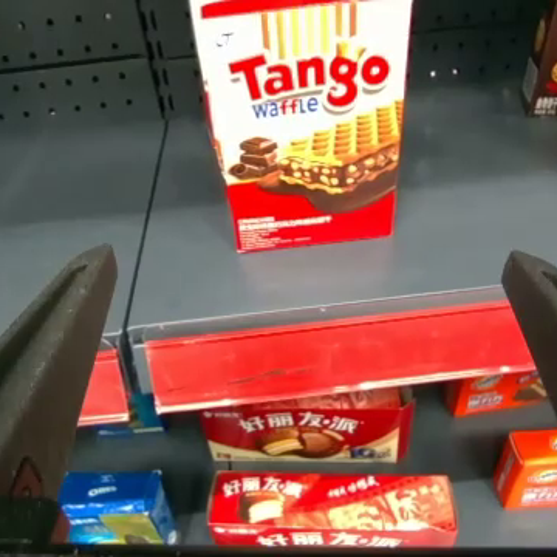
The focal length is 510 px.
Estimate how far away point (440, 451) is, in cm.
63.1
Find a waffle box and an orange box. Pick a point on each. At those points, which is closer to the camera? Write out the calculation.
Waffle box: pixel (305, 56), depth ≈ 24.6 cm
Orange box: pixel (536, 478), depth ≈ 54.1 cm
Compare the depths: 24.6 < 54.1
Closer to the camera: waffle box
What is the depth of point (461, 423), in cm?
65.7
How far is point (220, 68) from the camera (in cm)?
24.1
